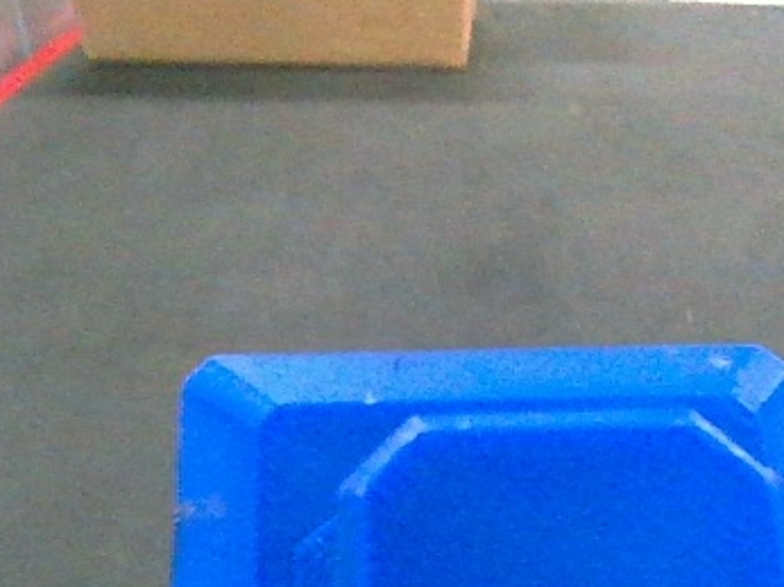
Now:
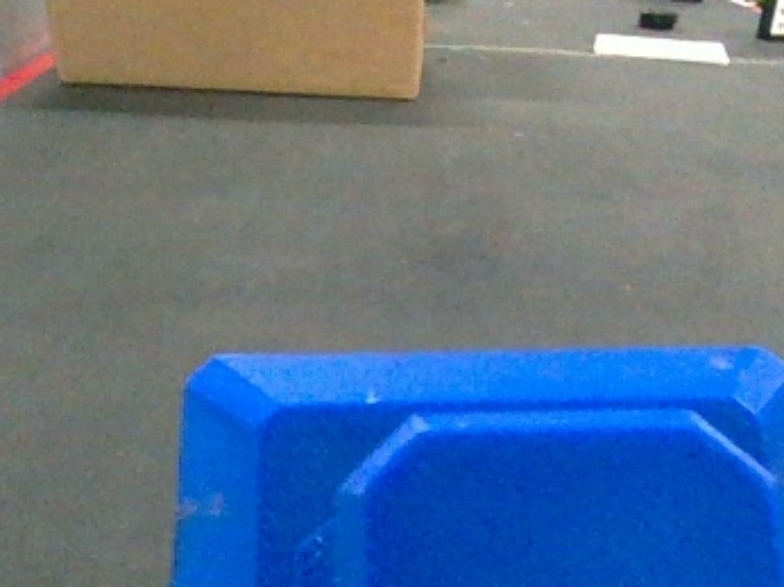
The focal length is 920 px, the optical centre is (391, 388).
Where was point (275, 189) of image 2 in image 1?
[304, 189]
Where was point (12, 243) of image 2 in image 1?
[19, 267]
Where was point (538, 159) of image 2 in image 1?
[596, 141]
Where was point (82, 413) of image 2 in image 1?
[71, 493]
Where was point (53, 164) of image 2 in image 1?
[72, 163]
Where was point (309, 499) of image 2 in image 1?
moved
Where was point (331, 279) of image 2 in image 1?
[356, 308]
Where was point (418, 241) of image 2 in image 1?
[455, 254]
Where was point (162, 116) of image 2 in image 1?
[191, 99]
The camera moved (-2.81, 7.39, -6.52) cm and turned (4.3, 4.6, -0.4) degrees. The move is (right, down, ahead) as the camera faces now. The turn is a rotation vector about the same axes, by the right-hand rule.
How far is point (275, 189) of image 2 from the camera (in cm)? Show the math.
Match in image 1: (304, 189)
Lens distortion: small
Without the rotation = (304, 189) rotated by (-4.3, -4.6, 0.4) degrees = (232, 258)
Disparity in y = 258 - 189 = 69 px
Pixels from centre = 258 - 388 = -130 px
Depth = (focal length * move down - pixels from centre * move ahead) / disparity = (920 * 7.39 - (-130) * (-6.52)) / 69 = (6798.8 - 847.6) / 69 = 5951.2 / 69 = 86.2 cm
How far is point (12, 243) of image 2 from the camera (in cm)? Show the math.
Match in image 1: (19, 267)
Lens distortion: small
Without the rotation = (19, 267) rotated by (-4.3, -4.6, 0.4) degrees = (-66, 331)
Disparity in y = 331 - 243 = 88 px
Pixels from centre = 331 - 388 = -57 px
Depth = (focal length * move down - pixels from centre * move ahead) / disparity = (920 * 7.39 - (-57) * (-6.52)) / 88 = (6798.8 - 371.64) / 88 = 6427.16 / 88 = 73.0 cm
